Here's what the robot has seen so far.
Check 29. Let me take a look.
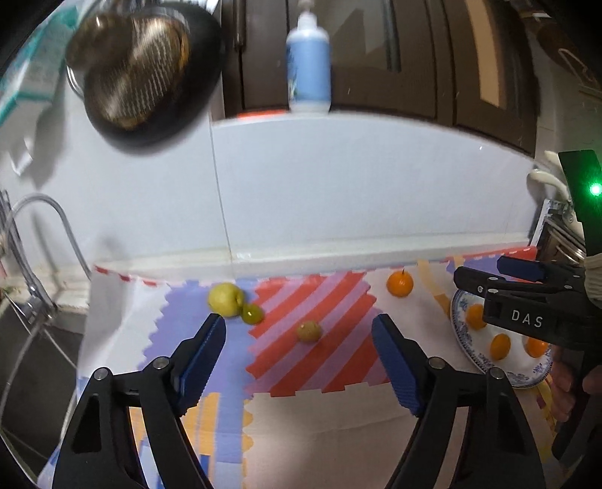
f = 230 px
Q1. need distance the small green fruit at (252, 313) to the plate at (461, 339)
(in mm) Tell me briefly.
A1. roughly 275 millimeters

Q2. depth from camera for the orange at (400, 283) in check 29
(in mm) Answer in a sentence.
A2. It's roughly 312 millimeters from the lens.

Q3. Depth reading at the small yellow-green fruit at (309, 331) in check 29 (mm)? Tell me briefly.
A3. Estimated at 259 millimeters.

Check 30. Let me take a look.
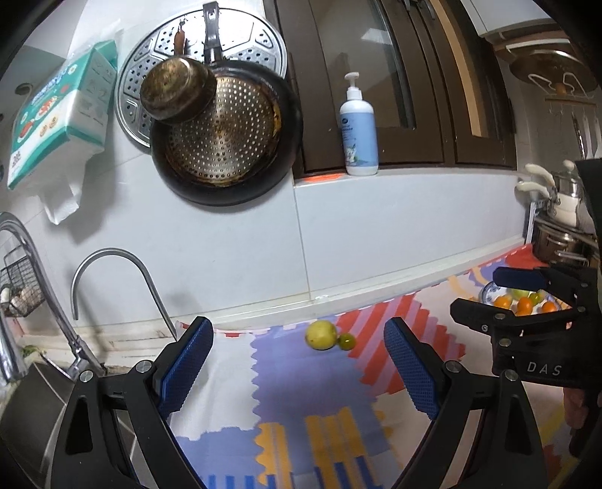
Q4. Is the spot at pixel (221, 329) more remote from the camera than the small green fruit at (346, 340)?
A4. yes

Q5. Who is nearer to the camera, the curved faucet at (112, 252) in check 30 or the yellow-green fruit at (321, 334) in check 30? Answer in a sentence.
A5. It's the curved faucet.

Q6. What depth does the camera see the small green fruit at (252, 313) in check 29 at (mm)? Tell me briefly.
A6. About 286 millimeters from the camera.

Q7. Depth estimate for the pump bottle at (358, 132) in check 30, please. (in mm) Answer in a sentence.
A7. It's roughly 331 millimeters from the lens.

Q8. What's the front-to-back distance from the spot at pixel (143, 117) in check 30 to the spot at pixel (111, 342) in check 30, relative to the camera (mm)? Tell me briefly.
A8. Just about 120 millimeters.

